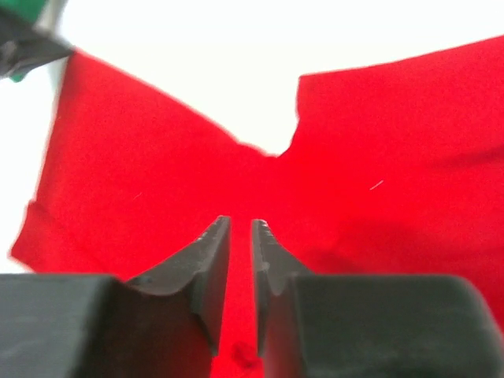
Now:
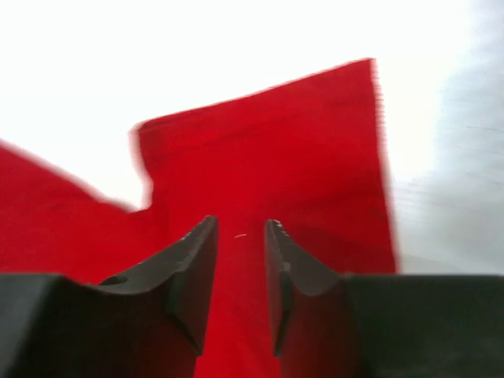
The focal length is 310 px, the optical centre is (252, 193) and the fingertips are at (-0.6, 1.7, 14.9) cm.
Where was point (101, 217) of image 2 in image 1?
[237, 157]
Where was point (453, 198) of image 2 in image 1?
out of view
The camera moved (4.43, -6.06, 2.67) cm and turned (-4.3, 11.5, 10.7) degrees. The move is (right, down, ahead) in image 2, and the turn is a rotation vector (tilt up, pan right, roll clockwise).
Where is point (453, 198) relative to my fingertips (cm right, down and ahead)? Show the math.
In image 1: out of view, so can't triangulate
Depth ≈ 16.6 cm
Right of the camera = (x - centre x) · depth / focal length = (453 - 252) · 16.6 / 310 = 10.8 cm
Down from the camera = (y - centre y) · depth / focal length = (198 - 193) · 16.6 / 310 = 0.3 cm
Offset = (right, down, depth) - fingertips = (10.8, 0.3, 16.6) - (-0.6, 1.7, 14.9) = (11.4, -1.4, 1.7) cm
Would closing now pinch that exact spot? no
